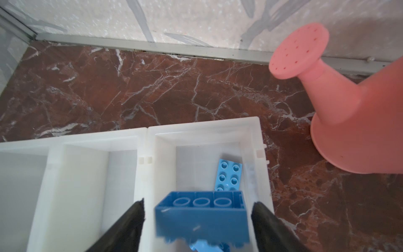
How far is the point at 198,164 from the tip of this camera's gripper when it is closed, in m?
0.120

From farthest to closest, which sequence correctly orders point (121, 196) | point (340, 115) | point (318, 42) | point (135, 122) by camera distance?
point (135, 122)
point (121, 196)
point (340, 115)
point (318, 42)

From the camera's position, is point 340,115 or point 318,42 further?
point 340,115

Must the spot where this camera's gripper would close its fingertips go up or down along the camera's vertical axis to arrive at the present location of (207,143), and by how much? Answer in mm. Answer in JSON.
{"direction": "up", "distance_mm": 28}

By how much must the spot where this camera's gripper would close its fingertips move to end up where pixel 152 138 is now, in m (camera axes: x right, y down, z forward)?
(-0.047, -0.039, 0.061)

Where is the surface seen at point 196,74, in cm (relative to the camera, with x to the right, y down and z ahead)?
(0.1, -8.9, 25.9)

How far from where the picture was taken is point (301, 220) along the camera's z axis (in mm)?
179

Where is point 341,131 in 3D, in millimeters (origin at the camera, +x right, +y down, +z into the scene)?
(154, 5, 151)

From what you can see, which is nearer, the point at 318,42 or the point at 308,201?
the point at 318,42

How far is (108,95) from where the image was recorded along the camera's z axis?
0.283m

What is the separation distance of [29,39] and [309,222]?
2.423 ft

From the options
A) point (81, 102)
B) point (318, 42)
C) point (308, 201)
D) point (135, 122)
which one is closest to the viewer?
point (318, 42)

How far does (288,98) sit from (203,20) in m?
0.187

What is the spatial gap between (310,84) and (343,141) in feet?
0.257

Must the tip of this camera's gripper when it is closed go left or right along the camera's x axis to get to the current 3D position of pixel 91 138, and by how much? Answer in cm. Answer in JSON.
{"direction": "left", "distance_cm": 12.3}

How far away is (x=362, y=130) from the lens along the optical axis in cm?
13.0

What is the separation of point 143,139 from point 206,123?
7.1 cm

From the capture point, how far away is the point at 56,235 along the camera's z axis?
0.159 metres

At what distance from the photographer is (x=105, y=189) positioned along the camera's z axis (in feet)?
0.754

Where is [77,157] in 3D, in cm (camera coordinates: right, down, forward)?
(-15.7, 3.8, 18.8)

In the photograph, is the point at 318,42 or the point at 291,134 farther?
the point at 291,134

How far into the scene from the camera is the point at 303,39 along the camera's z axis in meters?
0.110

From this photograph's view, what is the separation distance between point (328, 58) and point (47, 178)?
0.438 meters

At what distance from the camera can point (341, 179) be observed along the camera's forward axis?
182 millimetres

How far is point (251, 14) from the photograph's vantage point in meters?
0.219

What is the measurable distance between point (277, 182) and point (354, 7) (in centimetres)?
23.1

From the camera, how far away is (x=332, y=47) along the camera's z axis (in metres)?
0.229
